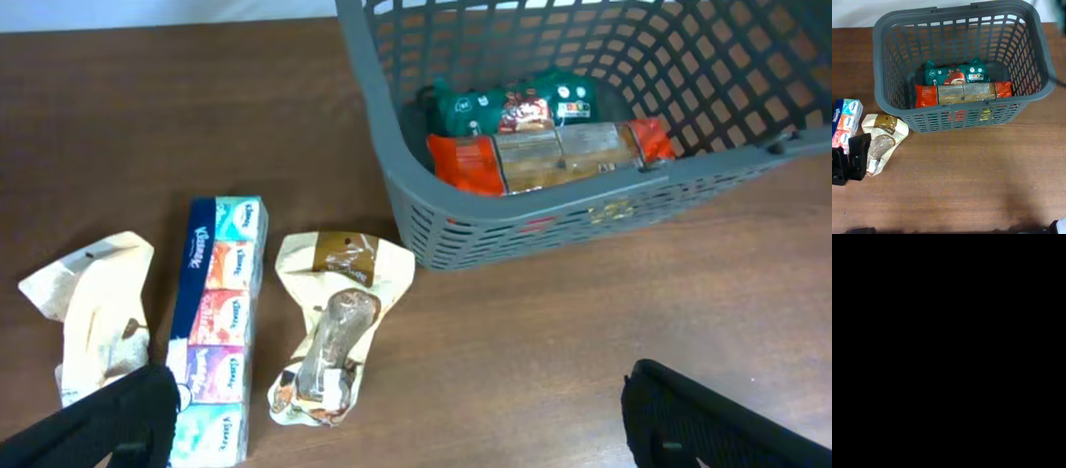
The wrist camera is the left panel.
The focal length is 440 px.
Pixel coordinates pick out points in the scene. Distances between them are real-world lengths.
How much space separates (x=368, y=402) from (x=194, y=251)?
9.50 inches

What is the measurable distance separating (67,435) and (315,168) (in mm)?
517

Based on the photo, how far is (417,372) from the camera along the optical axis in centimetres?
47.9

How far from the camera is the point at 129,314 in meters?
0.44

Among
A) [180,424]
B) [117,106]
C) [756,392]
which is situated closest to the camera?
[180,424]

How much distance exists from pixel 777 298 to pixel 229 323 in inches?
26.10

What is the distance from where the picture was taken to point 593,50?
566 mm

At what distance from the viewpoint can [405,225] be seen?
42.8 centimetres

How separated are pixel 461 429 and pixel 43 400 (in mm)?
426

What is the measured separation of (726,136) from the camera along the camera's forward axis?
0.47 meters

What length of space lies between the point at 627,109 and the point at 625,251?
7.85 inches

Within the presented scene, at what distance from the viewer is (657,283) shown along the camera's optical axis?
54.9 cm

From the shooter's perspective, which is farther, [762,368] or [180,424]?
[762,368]

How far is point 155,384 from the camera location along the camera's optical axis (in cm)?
8.6

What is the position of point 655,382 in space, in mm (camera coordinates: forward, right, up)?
(83, 46, -29)

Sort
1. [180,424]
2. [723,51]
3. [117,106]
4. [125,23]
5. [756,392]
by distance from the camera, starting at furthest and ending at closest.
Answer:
[125,23] → [117,106] → [756,392] → [723,51] → [180,424]

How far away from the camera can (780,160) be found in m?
0.29

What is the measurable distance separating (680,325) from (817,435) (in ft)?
0.60

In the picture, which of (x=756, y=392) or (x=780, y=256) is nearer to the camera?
(x=756, y=392)

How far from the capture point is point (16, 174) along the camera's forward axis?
20.47 inches

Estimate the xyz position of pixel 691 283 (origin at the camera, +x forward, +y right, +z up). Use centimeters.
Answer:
(55.4, 35.2, -6.3)

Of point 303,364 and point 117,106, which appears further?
point 117,106

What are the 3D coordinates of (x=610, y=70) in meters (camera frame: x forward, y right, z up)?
(0.594, 0.268, 0.225)
